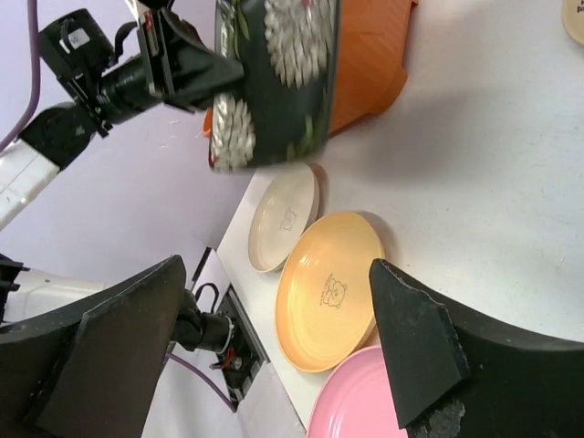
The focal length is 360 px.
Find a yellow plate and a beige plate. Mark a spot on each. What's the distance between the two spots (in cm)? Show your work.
Yellow plate: at (325, 319), depth ≈ 44.3 cm
Beige plate: at (286, 210), depth ≈ 63.4 cm
Gap across the image ≈ 15.2 cm
Depth gap = 63.4 - 44.3 = 19.1 cm
Distance = √(gap across the image² + depth gap²) = √(15.2² + 19.1²) = 24.4 cm
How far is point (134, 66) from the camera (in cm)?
38.8
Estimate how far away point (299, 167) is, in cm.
62.0
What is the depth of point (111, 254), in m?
0.83
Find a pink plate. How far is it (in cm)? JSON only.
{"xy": [353, 408], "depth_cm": 35.3}
